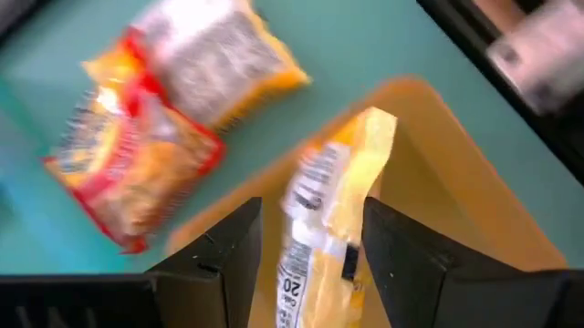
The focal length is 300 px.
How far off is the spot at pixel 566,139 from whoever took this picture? Roughly 194 millimeters.
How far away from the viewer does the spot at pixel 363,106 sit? Roughly 225 millimeters.
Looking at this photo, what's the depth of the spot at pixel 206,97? Roughly 211 millimeters.
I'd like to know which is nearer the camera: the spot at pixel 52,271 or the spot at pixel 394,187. The spot at pixel 394,187.
